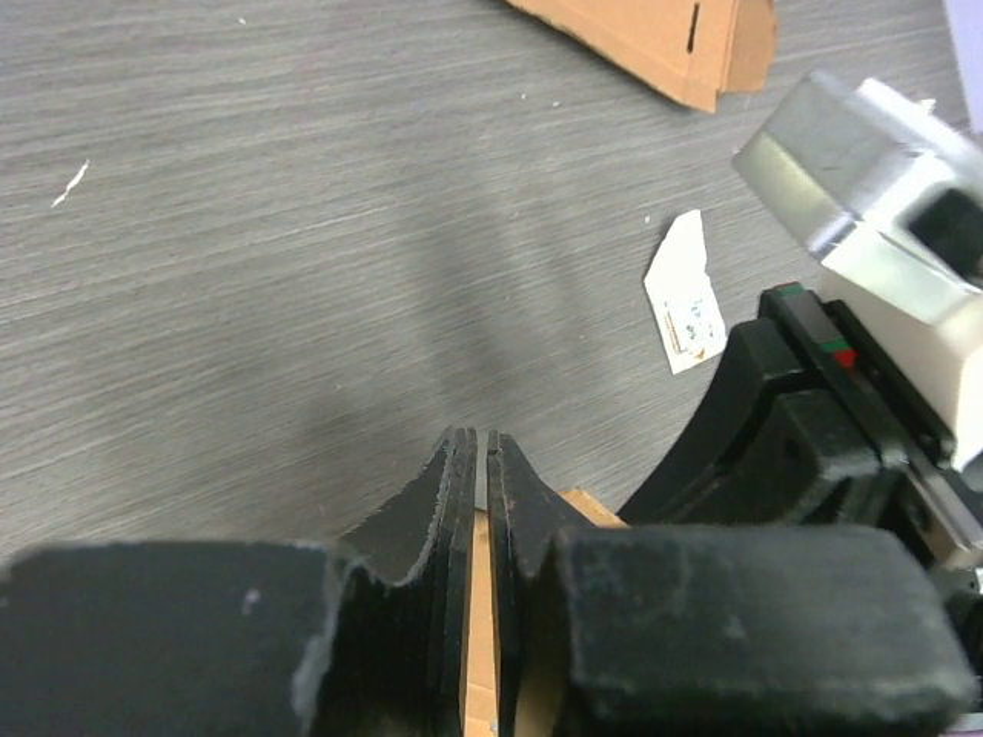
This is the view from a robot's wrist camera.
the cardboard box at x=695, y=49 along-axis offset from the jaw tips: 13.2 inches
the small white sticker at x=678, y=283 along-axis offset from the jaw tips: 8.3 inches
the cardboard box at x=695, y=49 horizontal side vs hand: right
